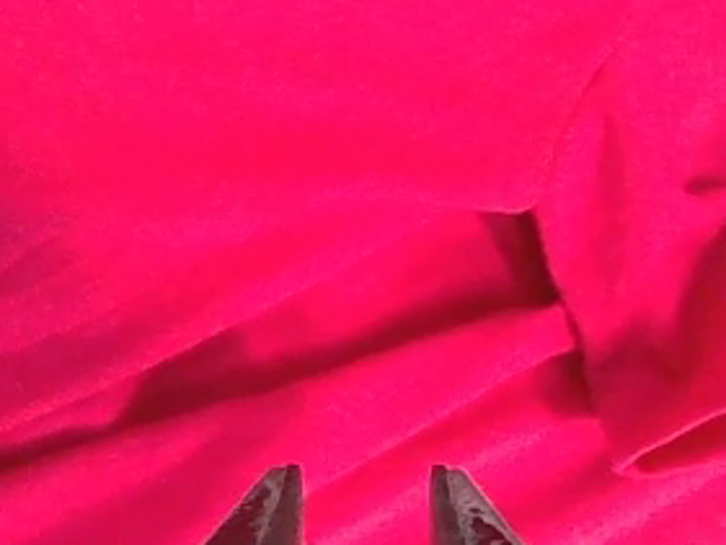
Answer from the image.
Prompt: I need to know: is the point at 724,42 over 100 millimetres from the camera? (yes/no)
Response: yes

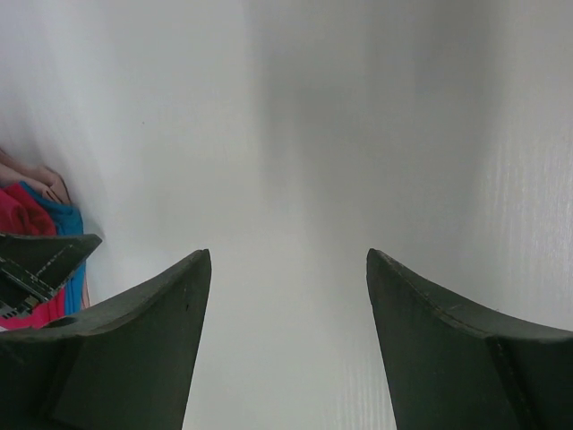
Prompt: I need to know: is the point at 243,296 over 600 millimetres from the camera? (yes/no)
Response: no

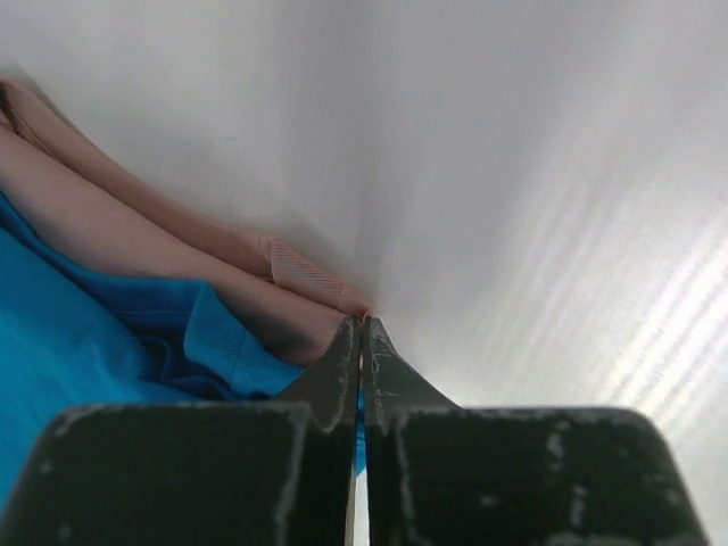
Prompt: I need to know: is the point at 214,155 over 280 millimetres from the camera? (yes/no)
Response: no

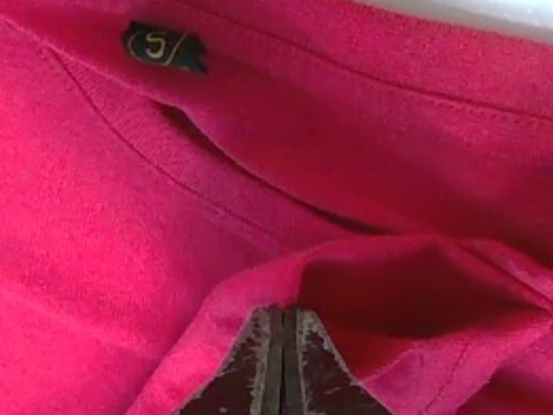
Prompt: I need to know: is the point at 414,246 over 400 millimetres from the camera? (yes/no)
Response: no

